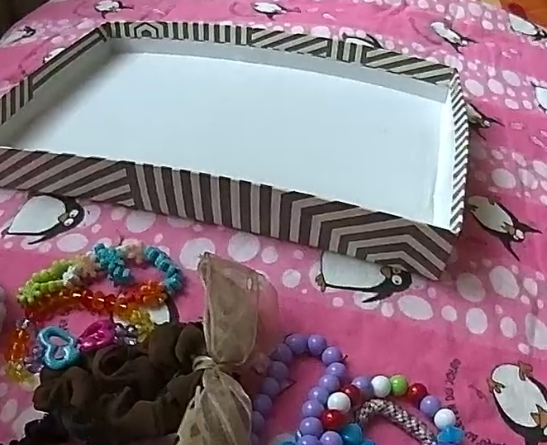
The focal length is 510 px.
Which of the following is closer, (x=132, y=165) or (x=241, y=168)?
(x=132, y=165)

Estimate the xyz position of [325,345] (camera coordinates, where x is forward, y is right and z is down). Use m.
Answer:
(0.228, 0.024, 0.056)

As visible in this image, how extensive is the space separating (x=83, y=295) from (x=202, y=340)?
8.2 cm

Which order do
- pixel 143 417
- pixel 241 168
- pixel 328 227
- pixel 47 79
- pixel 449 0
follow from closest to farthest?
pixel 143 417, pixel 328 227, pixel 241 168, pixel 47 79, pixel 449 0

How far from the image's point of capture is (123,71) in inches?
17.54

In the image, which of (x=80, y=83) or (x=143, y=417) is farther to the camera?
(x=80, y=83)

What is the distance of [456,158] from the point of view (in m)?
0.317

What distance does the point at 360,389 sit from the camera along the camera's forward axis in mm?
208

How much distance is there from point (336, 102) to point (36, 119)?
24.0 centimetres

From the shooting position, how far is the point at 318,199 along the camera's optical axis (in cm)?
25.5

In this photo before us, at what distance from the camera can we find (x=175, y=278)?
0.253m

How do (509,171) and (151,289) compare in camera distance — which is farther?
(509,171)

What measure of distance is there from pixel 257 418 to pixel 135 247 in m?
0.116

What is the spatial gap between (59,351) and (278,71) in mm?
321

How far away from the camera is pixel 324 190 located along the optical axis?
1.041 feet

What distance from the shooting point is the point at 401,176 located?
337 mm

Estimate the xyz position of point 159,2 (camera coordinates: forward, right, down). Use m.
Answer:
(0.569, -0.127, -0.273)

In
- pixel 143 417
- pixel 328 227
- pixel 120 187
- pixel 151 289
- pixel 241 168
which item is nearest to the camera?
pixel 143 417

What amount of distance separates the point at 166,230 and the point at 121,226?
0.092 feet

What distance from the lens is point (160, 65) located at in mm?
451

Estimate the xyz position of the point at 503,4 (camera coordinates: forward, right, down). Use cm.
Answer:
(56.6, 29.0, -29.4)

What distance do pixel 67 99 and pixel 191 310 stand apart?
0.858ft

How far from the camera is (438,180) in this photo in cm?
33.3
